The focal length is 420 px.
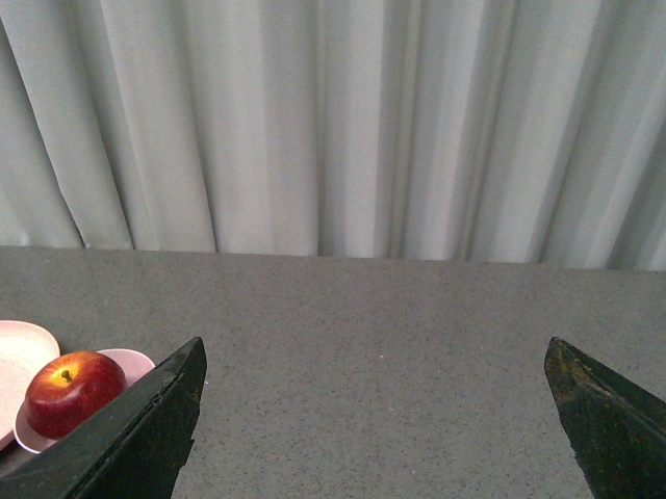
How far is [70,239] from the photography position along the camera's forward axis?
71.9 centimetres

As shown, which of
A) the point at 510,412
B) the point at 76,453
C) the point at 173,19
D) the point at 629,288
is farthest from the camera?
the point at 629,288

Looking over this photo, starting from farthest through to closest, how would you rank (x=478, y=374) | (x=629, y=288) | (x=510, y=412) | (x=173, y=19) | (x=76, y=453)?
(x=629, y=288)
(x=173, y=19)
(x=478, y=374)
(x=510, y=412)
(x=76, y=453)

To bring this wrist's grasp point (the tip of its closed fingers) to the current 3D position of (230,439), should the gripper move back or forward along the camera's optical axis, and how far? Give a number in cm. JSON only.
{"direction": "forward", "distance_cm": 30.5}

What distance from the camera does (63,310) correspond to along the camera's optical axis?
22.80 inches

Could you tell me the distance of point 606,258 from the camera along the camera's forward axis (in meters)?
0.694

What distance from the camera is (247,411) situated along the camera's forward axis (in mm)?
433

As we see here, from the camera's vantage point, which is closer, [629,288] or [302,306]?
[302,306]

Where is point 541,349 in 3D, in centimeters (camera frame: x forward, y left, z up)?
(51.3, -25.9, -11.9)

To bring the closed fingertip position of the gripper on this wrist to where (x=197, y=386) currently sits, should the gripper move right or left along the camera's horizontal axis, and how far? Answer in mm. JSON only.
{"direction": "left", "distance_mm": 39}

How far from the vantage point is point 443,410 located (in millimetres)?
435

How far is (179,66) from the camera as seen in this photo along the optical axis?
558 millimetres

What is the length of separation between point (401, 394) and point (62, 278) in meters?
0.551

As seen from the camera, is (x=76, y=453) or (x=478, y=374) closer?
(x=76, y=453)

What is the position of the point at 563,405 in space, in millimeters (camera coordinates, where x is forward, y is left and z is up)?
(93, -52, -34)

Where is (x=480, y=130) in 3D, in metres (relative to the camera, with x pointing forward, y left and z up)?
(0.625, -0.222, 0.188)

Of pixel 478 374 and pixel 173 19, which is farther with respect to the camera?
pixel 173 19

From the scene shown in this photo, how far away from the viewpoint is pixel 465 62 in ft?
1.802

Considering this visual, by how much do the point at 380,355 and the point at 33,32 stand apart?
0.596 m

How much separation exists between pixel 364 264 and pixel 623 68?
0.460m

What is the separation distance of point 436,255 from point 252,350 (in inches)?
14.36

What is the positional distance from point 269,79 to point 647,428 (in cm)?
56.6

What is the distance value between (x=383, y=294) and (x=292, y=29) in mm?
381

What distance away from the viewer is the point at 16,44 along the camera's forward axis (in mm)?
528

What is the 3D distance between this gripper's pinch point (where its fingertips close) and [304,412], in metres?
0.364

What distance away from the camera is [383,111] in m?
0.584

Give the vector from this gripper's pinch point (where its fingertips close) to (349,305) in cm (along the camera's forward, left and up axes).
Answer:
(49.0, -1.4, -5.0)
